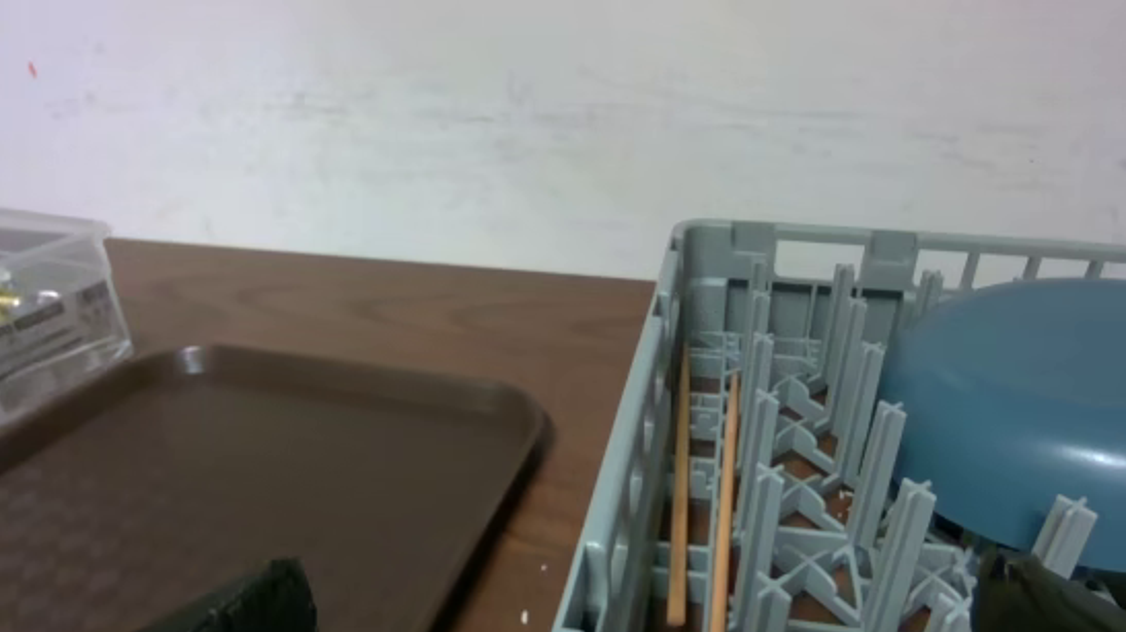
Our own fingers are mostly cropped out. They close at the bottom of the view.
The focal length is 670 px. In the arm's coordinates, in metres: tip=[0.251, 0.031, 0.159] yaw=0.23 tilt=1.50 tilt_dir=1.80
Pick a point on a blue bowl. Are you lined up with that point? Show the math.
Blue bowl: at (1067, 420)
Spot straight below the gripper: below the image
Error right in the image ~ 0.173 m
Error up in the image ~ 0.157 m
Image right, in the arm's axes = (cos(yaw), sin(yaw)) = (cos(0.23), sin(0.23)) = (0.974, 0.228)
Image up, in the arm's axes = (-sin(yaw), cos(yaw)) = (-0.228, 0.974)
Move = error right * image right + error up * image up = 0.173 * (0.974, 0.228) + 0.157 * (-0.228, 0.974) = (0.133, 0.192) m
New position = tip + move = (0.251, 0.031) + (0.133, 0.192) = (0.384, 0.223) m
Distance to move = sqrt(0.133**2 + 0.192**2) = 0.234 m
Lined up (within 0.02 m)? 0.234 >= 0.02, so no
